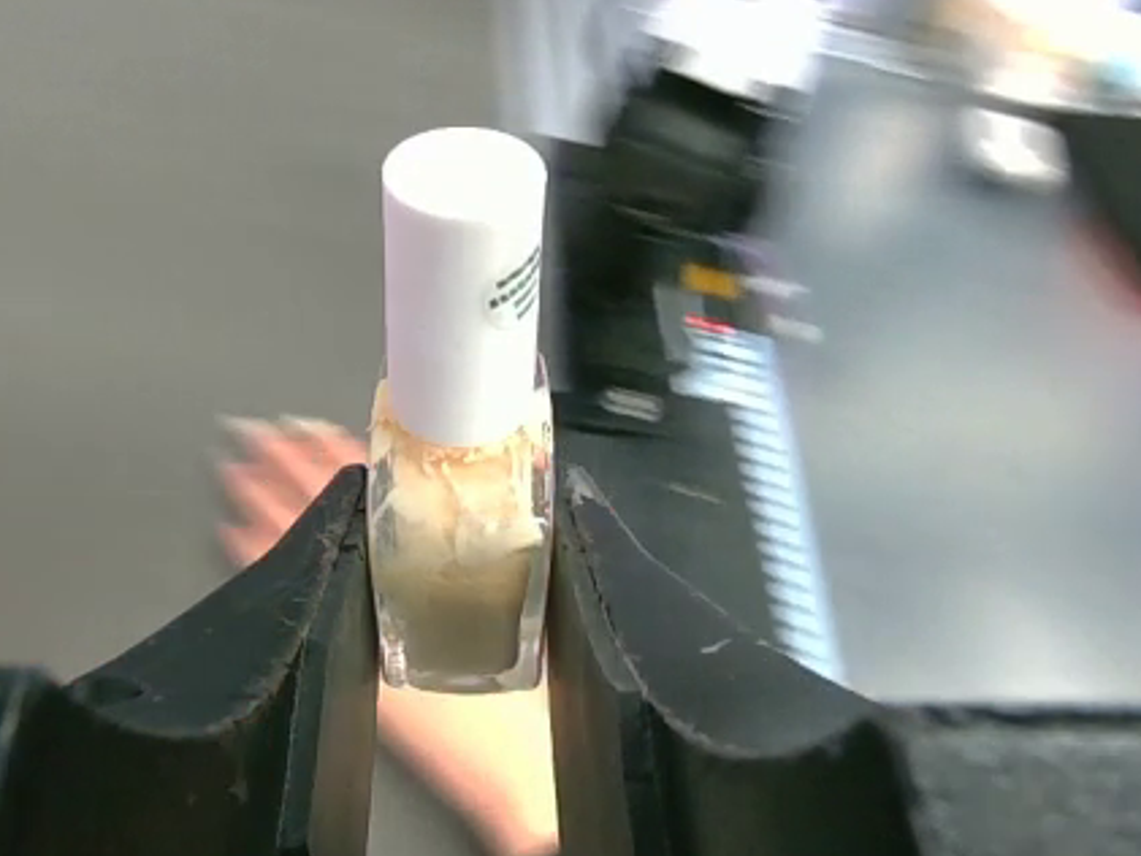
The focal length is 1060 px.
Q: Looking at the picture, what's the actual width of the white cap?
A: I'd say 15 millimetres.
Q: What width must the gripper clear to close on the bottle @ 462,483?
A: Around 20 millimetres across.
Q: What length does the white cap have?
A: close to 33 millimetres
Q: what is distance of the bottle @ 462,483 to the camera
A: About 112 millimetres.
